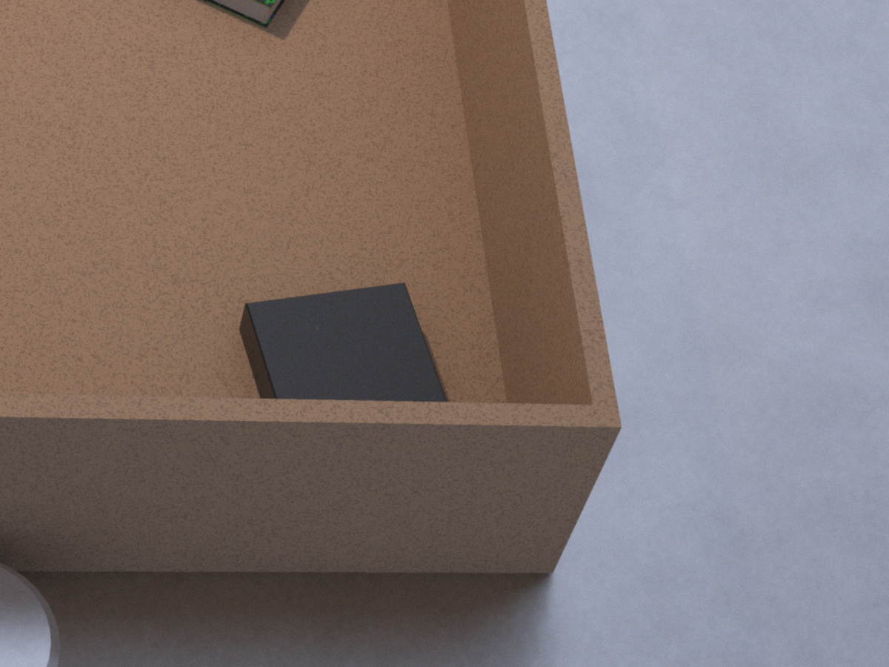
(1) Point 133,54 and point 67,499: which is further from the camera?
Solution: point 133,54
(2) Estimate the real-world distance between point 67,499 and point 448,108. Roughly is fine. Write numbers in words.
Solution: one foot
(3) How far away from the viewer does point 164,292 sit? Roughly is fine. Write numbers in words.
Solution: four feet
(4) What is the depth value of point 468,182? Roughly is fine. Write numbers in words.
Solution: four feet
(5) If I'm looking through this camera, how far away is point 600,446? Roughly is fine. Write numbers in words.
Solution: three feet
(6) Tell me the distance between the camera and point 789,272. Roughly is fine. Write numbers in words.
Solution: four feet
(7) Checking: how far is point 448,108 from my camera right now? Roughly is fine. Write numbers in words.
Solution: four feet
